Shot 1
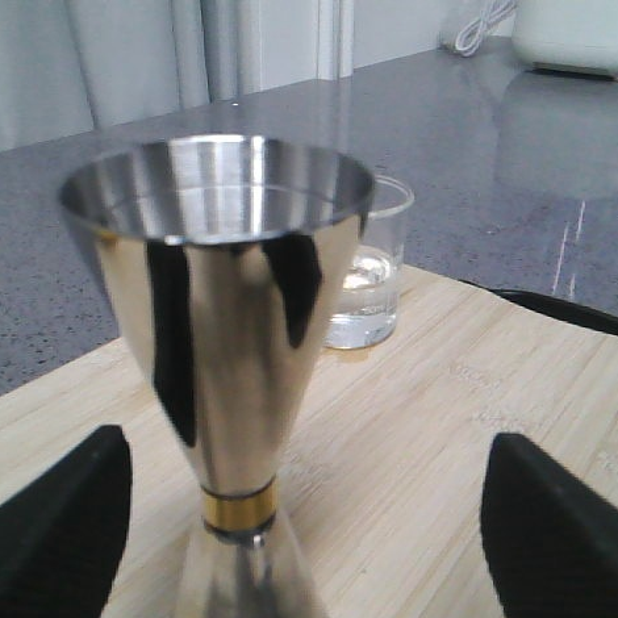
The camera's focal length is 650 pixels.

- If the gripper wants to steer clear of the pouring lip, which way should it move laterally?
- Right
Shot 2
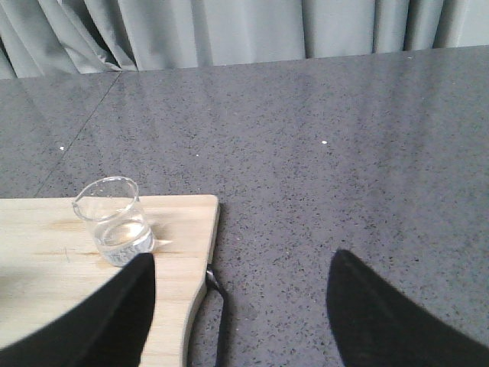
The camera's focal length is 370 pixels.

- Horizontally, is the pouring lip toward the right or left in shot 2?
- Left
